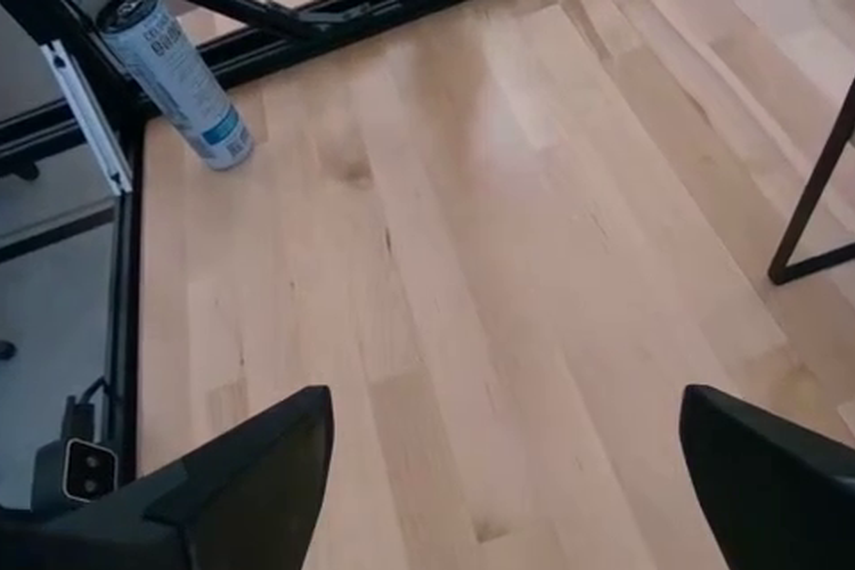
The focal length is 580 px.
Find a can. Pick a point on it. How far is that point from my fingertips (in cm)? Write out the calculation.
Where the fingertips would meet: pixel (510, 418), depth ≈ 10.9 cm
Can: pixel (139, 27), depth ≈ 45.2 cm
Ahead = object depth - fingertip depth = 45.2 - 10.9 = 34.3 cm
Right of the fingertips ≈ -25.7 cm
Down from the fingertips ≈ -24.8 cm
Distance = √(ahead² + right² + down²) = √(34.3² + (-25.7)² + (-24.8)²) = 49.5 cm
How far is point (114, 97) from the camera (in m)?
0.626
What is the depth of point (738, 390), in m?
0.373
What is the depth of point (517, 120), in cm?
53.1
